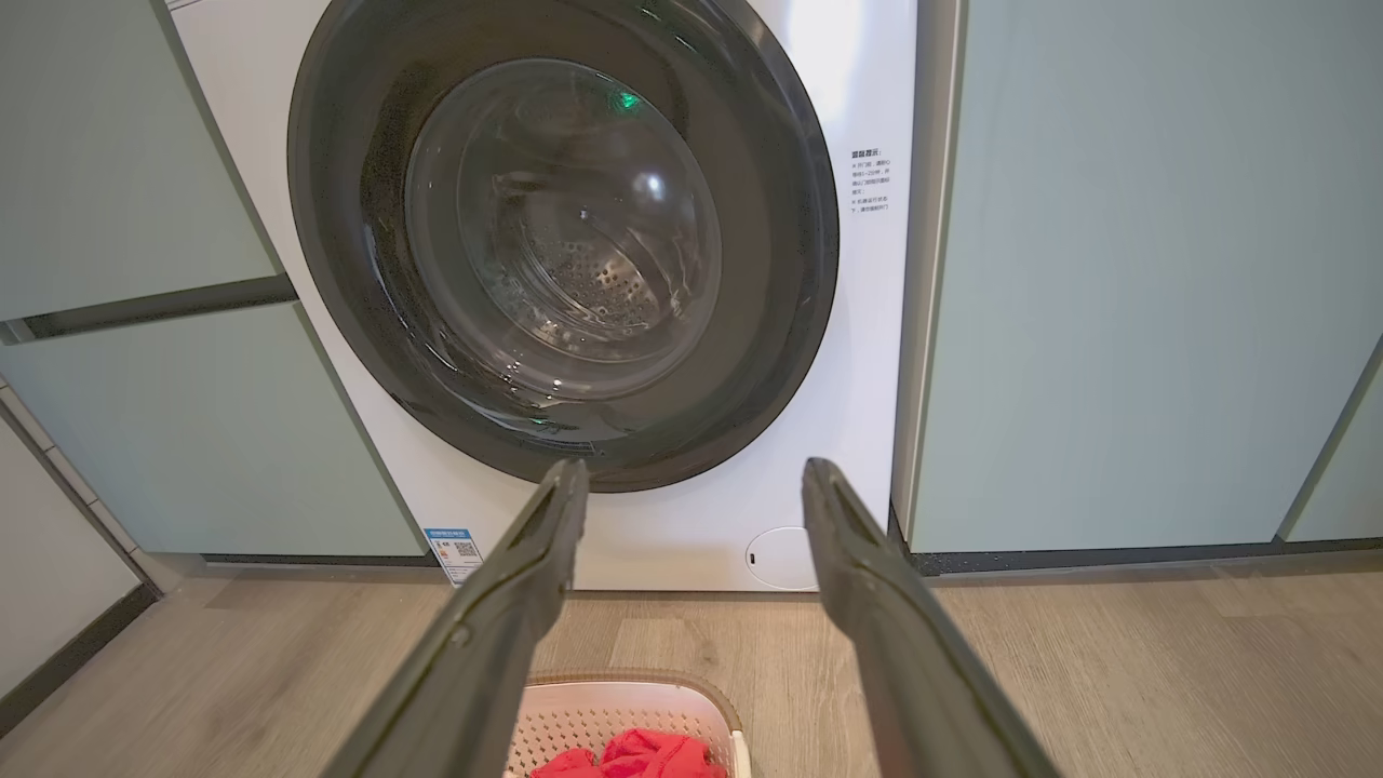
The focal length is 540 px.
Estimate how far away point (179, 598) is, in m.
0.89
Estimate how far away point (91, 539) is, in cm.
82.6
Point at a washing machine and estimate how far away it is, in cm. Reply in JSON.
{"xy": [578, 185], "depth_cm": 48.0}
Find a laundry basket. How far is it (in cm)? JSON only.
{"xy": [583, 706], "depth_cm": 49.2}
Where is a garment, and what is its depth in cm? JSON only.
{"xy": [674, 752], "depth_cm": 46.7}
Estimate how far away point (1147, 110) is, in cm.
40.2
